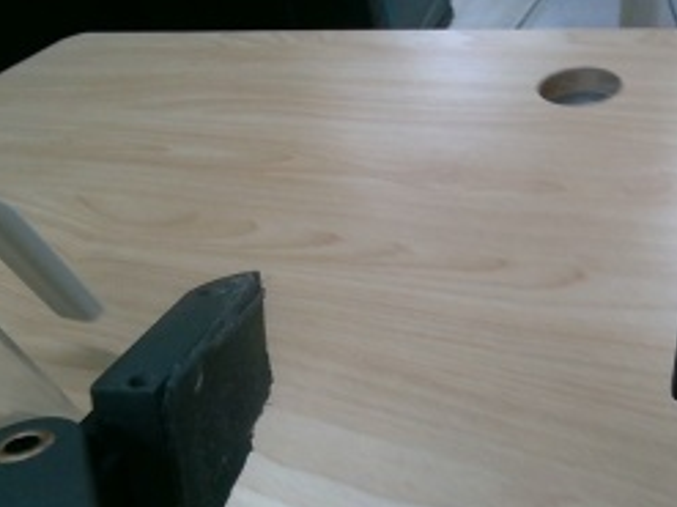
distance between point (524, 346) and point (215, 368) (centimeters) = 16
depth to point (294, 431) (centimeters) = 21
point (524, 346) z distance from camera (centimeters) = 21
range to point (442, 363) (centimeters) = 22
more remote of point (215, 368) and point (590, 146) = point (590, 146)
